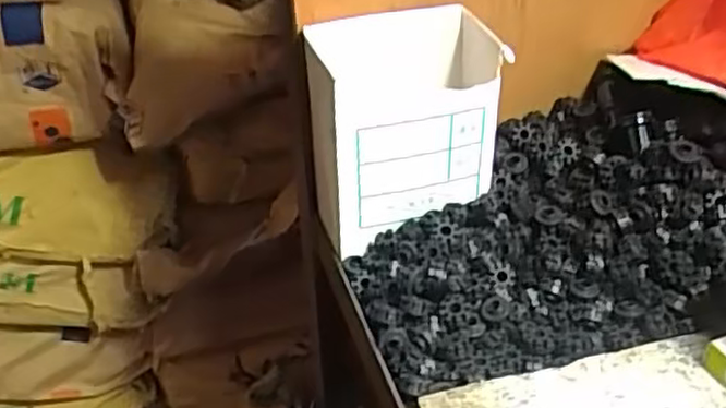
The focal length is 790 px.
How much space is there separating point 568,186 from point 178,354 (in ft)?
2.757

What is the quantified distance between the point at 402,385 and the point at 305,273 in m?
0.747

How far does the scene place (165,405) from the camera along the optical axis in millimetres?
1292

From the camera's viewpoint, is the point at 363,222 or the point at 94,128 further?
the point at 94,128

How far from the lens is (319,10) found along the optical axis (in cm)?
56.0

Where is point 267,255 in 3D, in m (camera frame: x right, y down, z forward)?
(-0.142, 0.077, 1.171)

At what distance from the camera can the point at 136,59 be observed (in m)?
0.903

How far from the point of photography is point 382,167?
529 mm

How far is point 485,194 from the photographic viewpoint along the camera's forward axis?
558mm

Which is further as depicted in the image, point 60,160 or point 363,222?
point 60,160

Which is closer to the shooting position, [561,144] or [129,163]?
[561,144]

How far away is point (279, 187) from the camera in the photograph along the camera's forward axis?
1.094 metres

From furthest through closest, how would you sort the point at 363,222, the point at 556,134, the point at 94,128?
the point at 94,128
the point at 556,134
the point at 363,222

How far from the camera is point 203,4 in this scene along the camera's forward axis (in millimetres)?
1005

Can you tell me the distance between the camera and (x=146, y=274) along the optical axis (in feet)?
3.372

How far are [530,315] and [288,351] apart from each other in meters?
0.844

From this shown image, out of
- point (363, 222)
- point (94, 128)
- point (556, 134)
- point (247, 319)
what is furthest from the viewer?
point (247, 319)

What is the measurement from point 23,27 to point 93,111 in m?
0.123

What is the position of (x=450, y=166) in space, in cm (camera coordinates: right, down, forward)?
(6.1, -2.6, 54.3)

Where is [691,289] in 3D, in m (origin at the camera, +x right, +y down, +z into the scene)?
(0.200, 0.052, 0.480)

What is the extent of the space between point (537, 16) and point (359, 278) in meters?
0.240

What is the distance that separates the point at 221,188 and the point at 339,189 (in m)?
0.585

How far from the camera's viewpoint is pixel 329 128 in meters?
0.525
